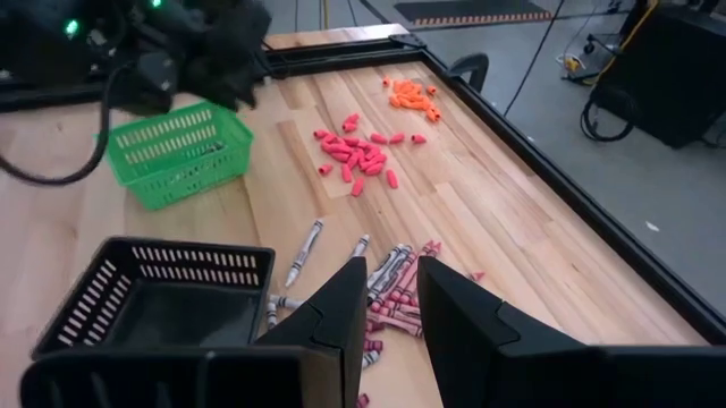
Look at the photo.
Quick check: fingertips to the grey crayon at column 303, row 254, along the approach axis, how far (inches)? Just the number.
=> 10.0
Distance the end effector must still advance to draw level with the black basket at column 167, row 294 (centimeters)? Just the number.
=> 20.6
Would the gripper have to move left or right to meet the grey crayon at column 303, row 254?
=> left
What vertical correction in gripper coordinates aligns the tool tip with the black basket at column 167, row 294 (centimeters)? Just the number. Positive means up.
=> -14.8
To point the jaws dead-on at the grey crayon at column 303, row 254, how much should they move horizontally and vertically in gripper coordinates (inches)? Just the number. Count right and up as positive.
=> [-2.9, -5.1]
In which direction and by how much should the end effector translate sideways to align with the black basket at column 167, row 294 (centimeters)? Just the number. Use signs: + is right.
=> -20.0
